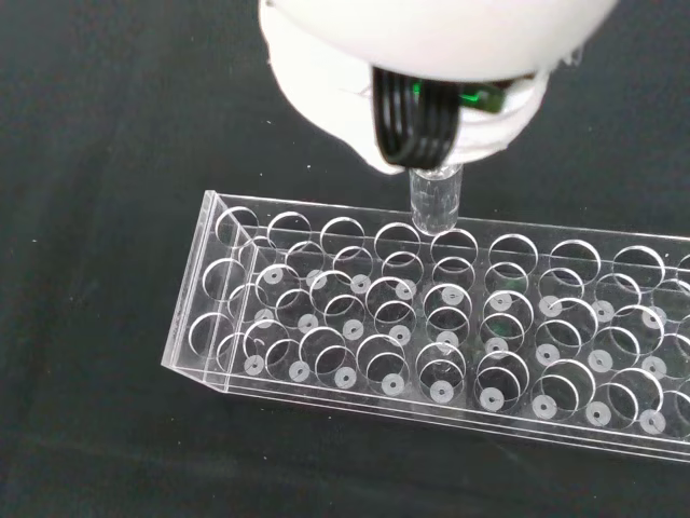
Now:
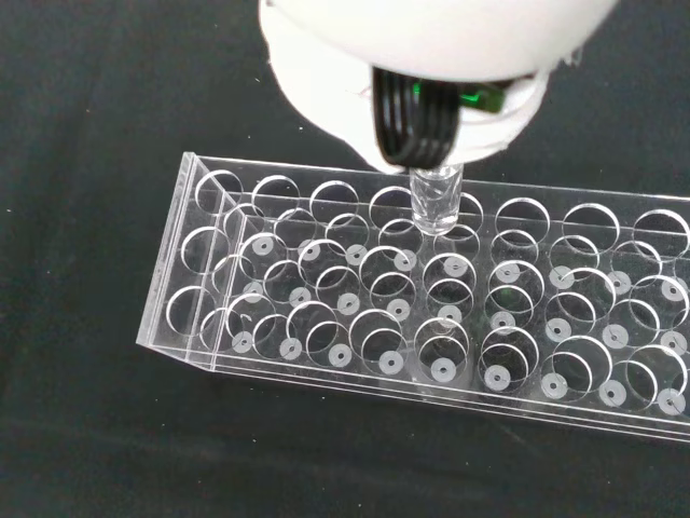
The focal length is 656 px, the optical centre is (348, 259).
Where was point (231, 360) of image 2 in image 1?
[244, 381]
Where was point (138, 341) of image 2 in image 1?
[163, 363]
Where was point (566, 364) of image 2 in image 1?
[555, 386]
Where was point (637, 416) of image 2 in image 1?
[620, 433]
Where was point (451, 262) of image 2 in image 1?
[448, 292]
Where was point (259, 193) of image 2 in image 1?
[273, 227]
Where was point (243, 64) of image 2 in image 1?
[255, 107]
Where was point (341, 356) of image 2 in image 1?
[346, 378]
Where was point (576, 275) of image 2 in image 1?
[563, 304]
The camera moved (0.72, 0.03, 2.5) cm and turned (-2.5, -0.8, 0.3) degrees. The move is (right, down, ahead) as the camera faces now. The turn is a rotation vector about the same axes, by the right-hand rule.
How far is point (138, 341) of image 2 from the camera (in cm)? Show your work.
Same point in image 1: (163, 363)
Lens distortion: small
Corrected for the turn = (163, 363) rotated by (2.5, 0.8, -0.3) degrees = (174, 334)
Parallax in x = 174 - 138 = 36 px
Pixels from centre = 174 - 348 = -174 px
Depth = (focal length * move right - pixels from centre * move ahead) / parallax = (656 * 0.72 - (-174) * 2.5) / 36 = (472.32 - (-435)) / 36 = 907.32 / 36 = 25.2 cm
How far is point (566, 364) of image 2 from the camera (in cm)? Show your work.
Same point in image 1: (555, 386)
Lens distortion: small
Corrected for the turn = (555, 386) rotated by (2.5, 0.8, -0.3) degrees = (564, 356)
Parallax in y = 356 - 364 = -8 px, too small to triangulate
Estimated depth ≈ 29.0 cm
